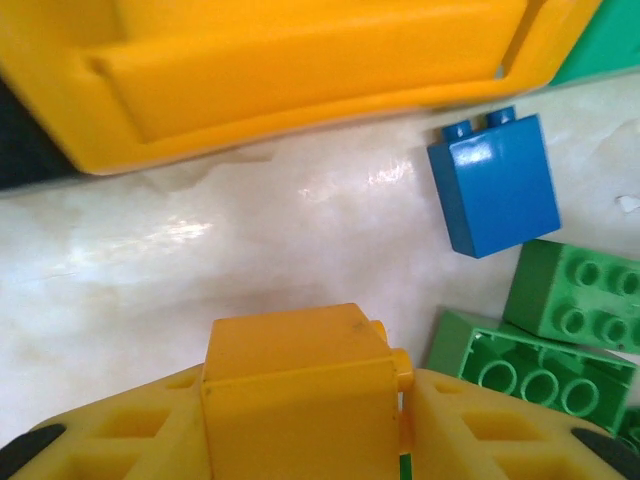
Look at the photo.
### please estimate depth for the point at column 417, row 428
roughly 85 millimeters

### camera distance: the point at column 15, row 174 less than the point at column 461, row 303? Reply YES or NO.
YES

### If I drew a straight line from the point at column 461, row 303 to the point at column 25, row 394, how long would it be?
roughly 150 millimeters

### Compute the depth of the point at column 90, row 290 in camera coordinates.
roughly 123 millimeters

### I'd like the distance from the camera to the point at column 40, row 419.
roughly 126 millimeters

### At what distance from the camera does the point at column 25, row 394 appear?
roughly 125 millimeters

